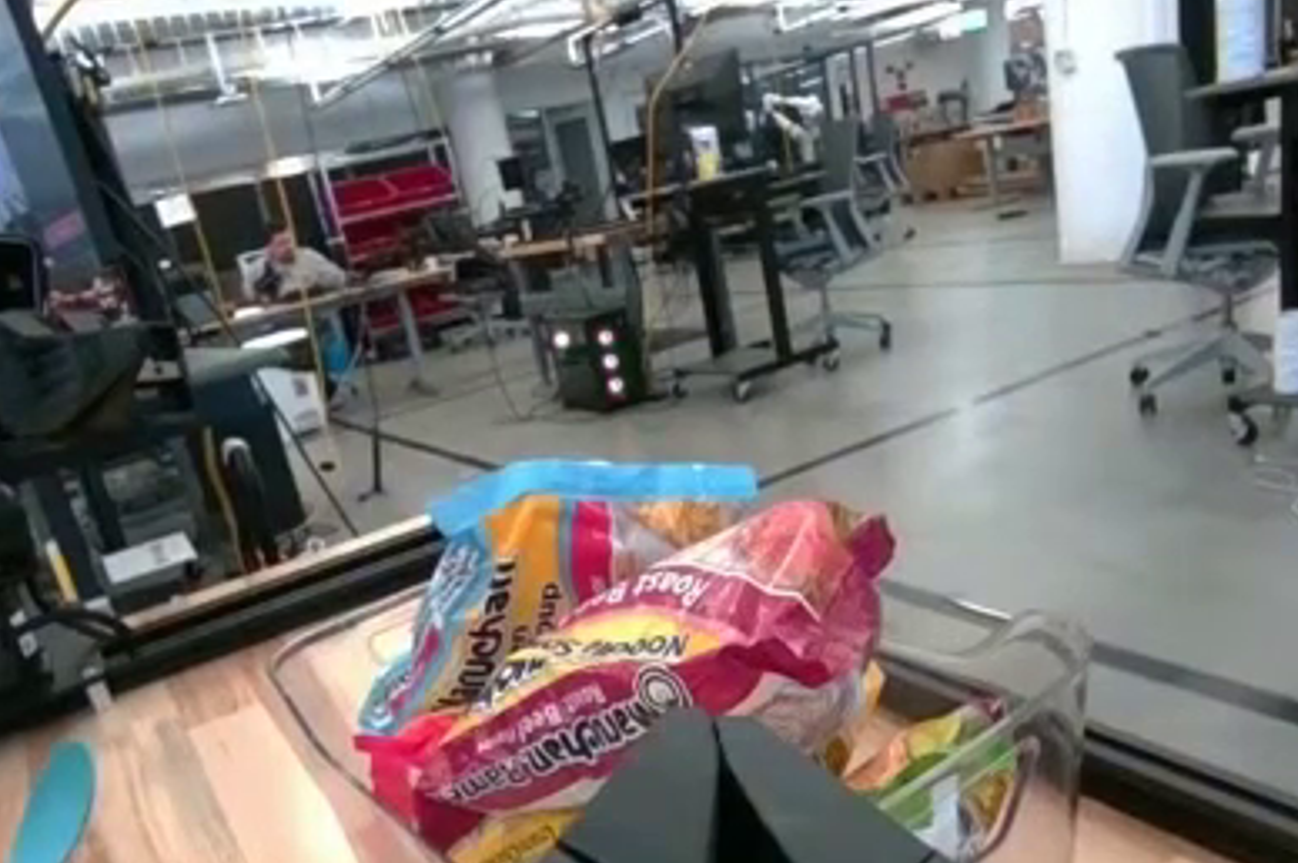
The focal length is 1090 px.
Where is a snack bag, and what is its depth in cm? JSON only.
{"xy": [734, 633], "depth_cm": 26.4}
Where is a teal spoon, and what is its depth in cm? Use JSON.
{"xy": [58, 807], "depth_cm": 37.9}
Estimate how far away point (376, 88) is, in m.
4.710
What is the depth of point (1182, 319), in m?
4.322
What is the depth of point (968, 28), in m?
5.444
